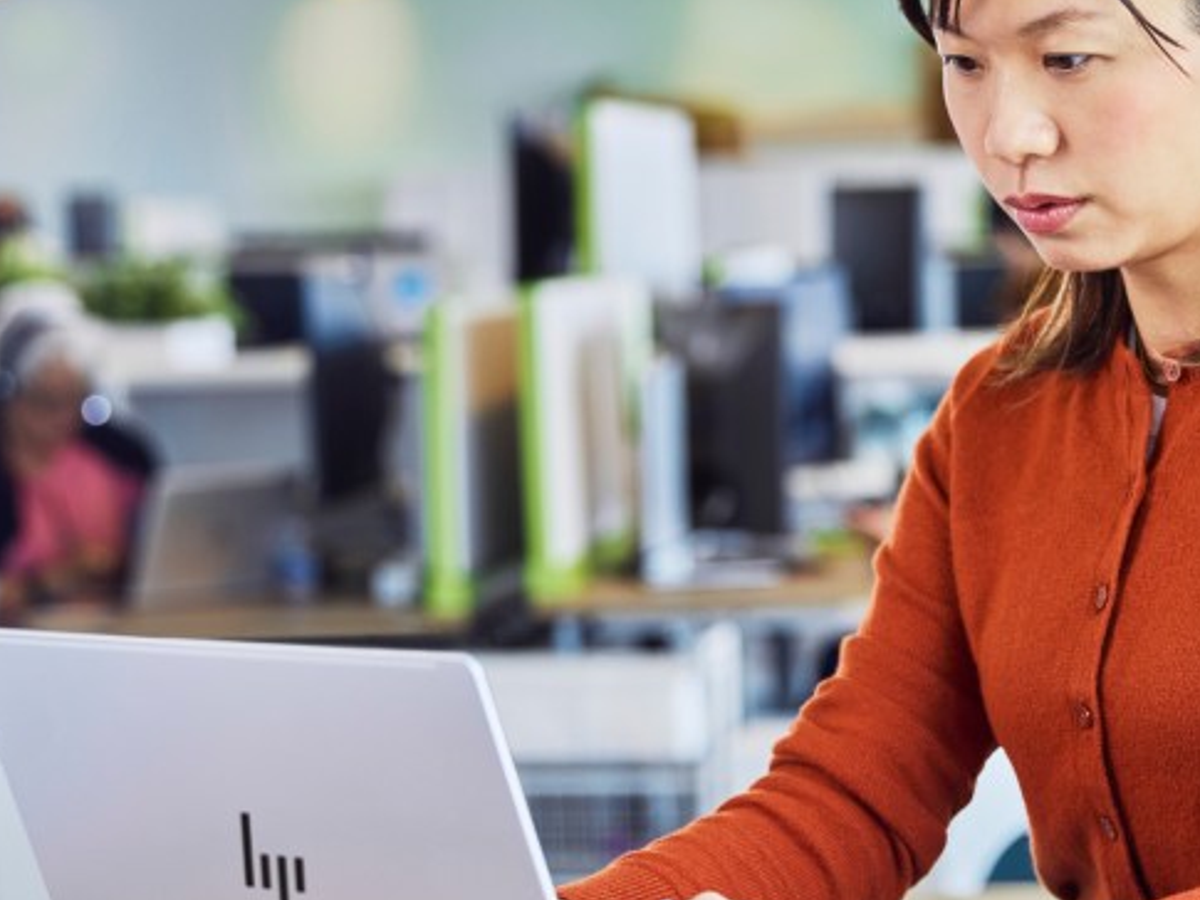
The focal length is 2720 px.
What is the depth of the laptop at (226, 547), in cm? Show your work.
Opposite edges: (144, 504), (304, 504)
Physical size: about 25.3 cm
Size in pixels = 304 - 144 = 160 px
Depth = focal length * physical size / size in pixels = 2720 * 25.3 / 160 = 430.1 cm
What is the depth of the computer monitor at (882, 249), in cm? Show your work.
Opposite edges: (876, 183), (880, 333)
Physical size: about 38.9 cm
Size in pixels = sqrt((880 - 876)^2 + (333 - 183)^2) = 150 px
Depth = focal length * physical size / size in pixels = 2720 * 38.9 / 150 = 705.4 cm
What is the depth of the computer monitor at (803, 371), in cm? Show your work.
Opposite edges: (789, 269), (829, 462)
Physical size: about 36.8 cm
Size in pixels = sqrt((829 - 789)^2 + (462 - 269)^2) = 197 px
Depth = focal length * physical size / size in pixels = 2720 * 36.8 / 197 = 508.1 cm
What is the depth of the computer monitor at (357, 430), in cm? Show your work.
Opposite edges: (352, 339), (352, 499)
Physical size: about 26.3 cm
Size in pixels = 499 - 339 = 160 px
Depth = focal length * physical size / size in pixels = 2720 * 26.3 / 160 = 447.1 cm
